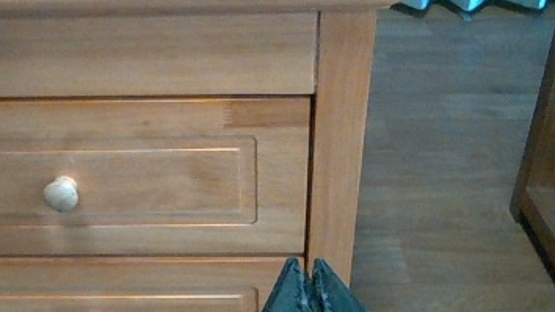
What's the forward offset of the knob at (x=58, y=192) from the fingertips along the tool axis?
The knob at (x=58, y=192) is 0.30 m ahead.
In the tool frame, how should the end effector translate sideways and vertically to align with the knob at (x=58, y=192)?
Move the gripper 0.14 m left and 0.19 m down.
